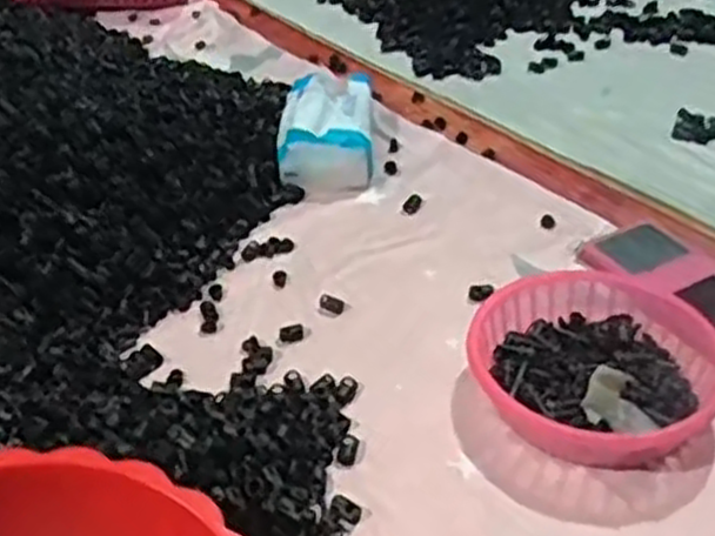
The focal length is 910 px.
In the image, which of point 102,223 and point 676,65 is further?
point 676,65

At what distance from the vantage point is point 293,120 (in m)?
0.899

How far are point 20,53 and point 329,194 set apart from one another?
1.253 ft

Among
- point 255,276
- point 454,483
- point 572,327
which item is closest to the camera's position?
point 454,483

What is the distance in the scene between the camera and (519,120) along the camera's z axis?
39.58 inches

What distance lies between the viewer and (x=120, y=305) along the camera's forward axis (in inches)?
29.06

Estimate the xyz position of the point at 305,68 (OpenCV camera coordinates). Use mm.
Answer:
(-66, -249, 1120)

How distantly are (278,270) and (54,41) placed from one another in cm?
47.3

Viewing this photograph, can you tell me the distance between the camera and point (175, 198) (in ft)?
2.668

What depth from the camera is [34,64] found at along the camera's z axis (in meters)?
0.959

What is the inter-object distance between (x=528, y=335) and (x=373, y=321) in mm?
127

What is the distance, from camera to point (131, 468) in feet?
1.565

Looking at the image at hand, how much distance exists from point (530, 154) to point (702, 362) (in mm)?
322

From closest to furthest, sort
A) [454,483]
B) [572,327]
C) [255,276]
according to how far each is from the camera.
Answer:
[454,483] → [572,327] → [255,276]

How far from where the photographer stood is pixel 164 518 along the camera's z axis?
1.529 feet

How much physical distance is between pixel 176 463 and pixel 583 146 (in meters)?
0.576

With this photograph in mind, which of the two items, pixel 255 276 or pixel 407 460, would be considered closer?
pixel 407 460

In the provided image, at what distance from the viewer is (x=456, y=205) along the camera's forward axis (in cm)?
87.1

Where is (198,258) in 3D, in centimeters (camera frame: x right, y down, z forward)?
(-14.1, -0.9, 79.2)

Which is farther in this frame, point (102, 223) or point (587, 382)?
point (102, 223)

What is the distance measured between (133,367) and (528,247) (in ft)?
1.177

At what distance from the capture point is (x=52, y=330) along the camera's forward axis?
68.6 cm

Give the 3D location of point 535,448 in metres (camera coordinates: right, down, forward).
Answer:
(0.119, 0.121, 0.627)
